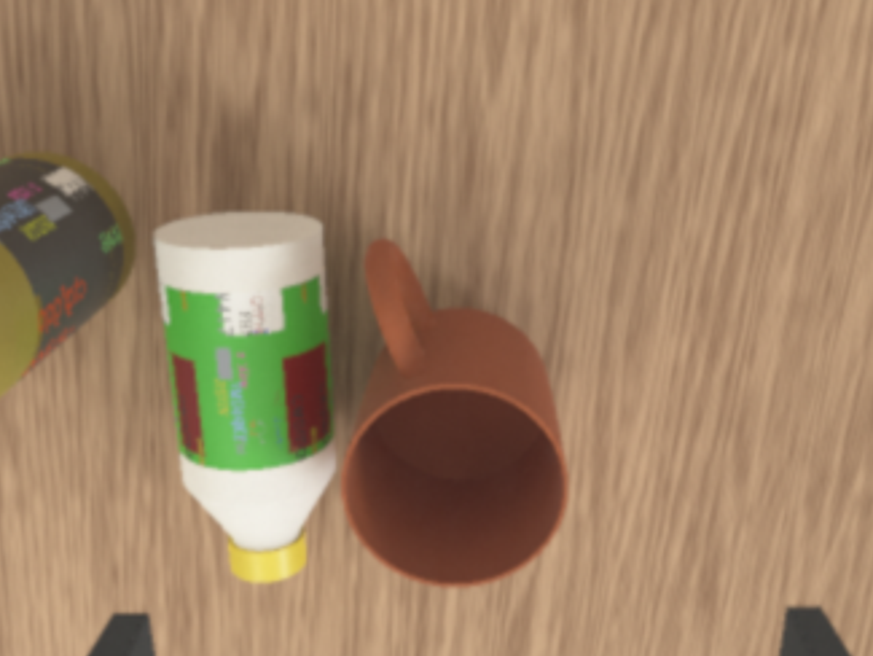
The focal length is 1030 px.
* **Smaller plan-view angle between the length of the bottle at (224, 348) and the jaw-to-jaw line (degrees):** 90
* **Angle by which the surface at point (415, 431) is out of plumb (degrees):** 90
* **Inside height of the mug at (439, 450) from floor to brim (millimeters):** 77
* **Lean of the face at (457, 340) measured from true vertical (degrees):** 1
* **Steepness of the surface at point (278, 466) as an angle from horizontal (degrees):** 26
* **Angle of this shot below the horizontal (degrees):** 71
